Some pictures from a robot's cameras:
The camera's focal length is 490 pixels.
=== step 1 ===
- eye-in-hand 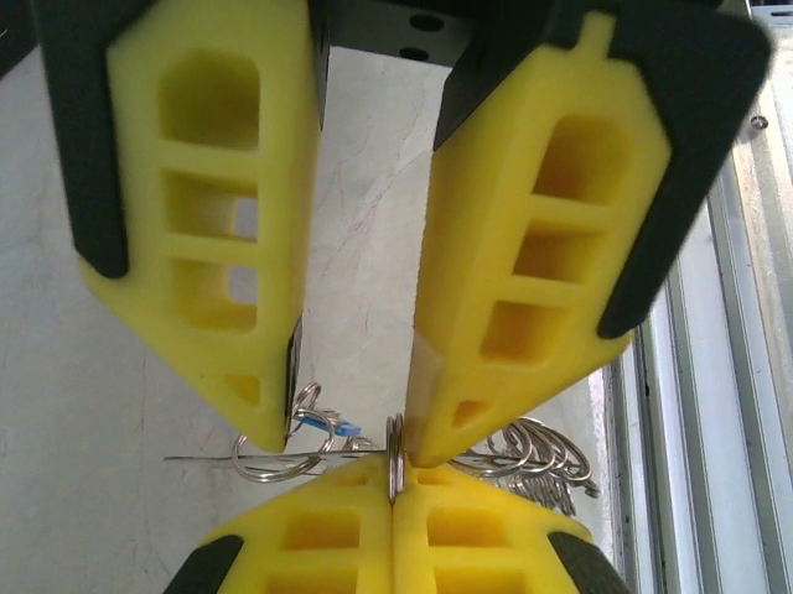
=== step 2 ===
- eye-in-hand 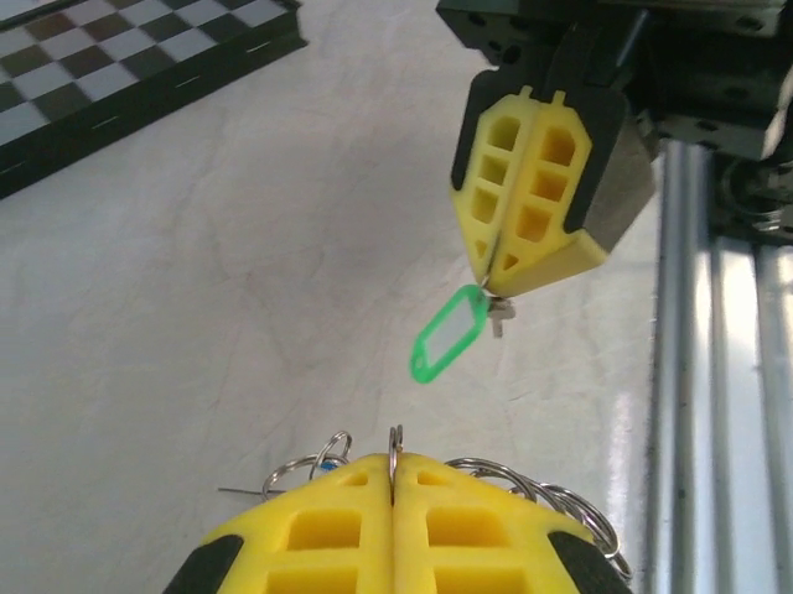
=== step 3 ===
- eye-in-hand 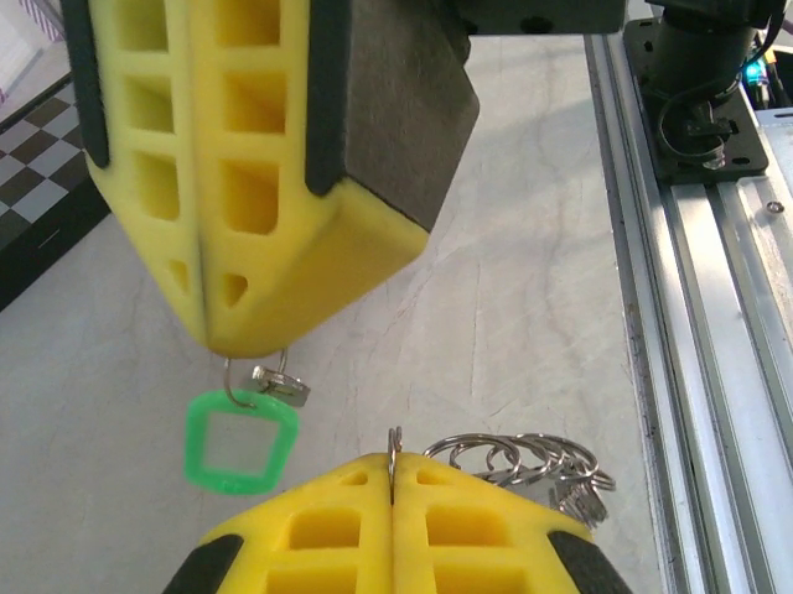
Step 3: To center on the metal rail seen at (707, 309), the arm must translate right.
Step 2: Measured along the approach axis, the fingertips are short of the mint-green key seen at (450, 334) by 3.3in.
